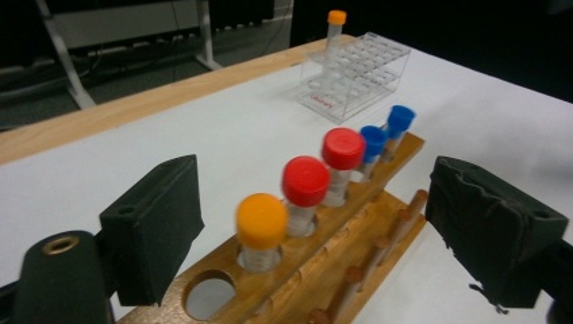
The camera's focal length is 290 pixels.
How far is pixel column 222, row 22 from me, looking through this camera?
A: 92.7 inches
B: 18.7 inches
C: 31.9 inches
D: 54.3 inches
A: 92.7 inches
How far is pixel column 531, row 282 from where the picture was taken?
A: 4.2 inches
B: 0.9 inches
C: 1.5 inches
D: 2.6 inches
D: 2.6 inches
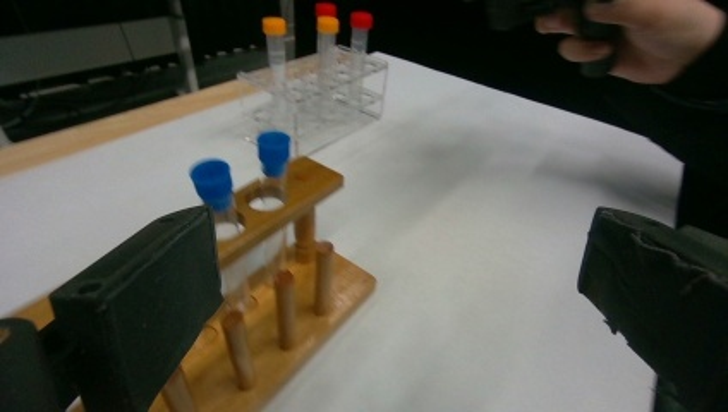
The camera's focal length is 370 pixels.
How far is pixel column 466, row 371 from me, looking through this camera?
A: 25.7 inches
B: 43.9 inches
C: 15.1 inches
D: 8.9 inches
D: 8.9 inches
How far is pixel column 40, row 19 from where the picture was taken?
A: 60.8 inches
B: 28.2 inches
A: 60.8 inches
